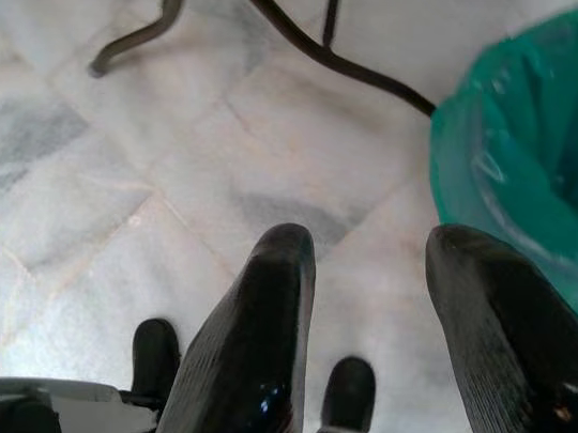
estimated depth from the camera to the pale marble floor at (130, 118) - 77.0 centimeters
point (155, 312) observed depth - 68.8 centimeters
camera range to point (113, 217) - 73.2 centimeters
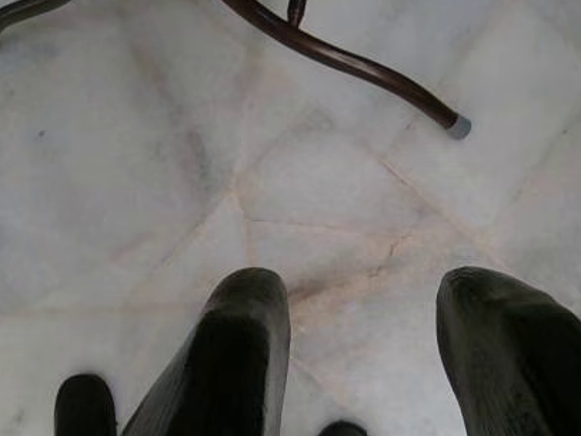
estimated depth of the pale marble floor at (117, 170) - 72.8 centimeters
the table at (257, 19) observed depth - 57.0 centimeters
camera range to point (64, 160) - 73.9 centimeters
